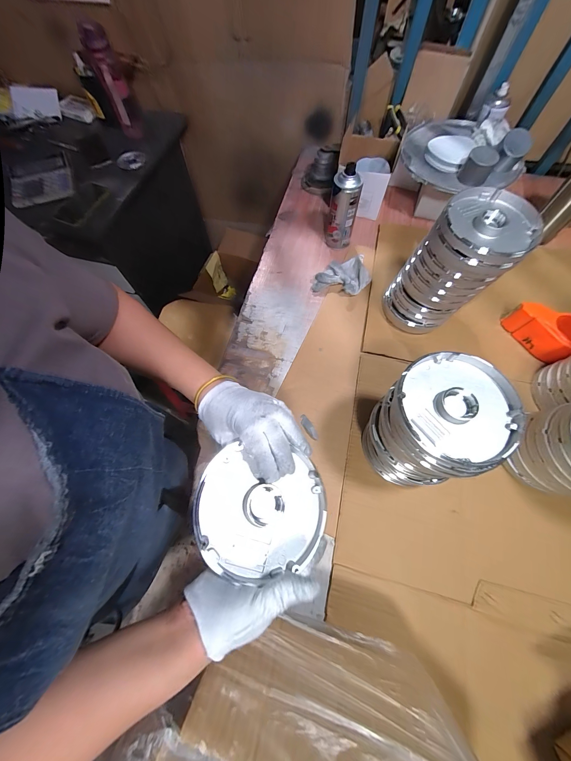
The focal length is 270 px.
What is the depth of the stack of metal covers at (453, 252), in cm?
50.8
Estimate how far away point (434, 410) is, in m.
0.34
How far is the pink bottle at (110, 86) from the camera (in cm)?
75.1
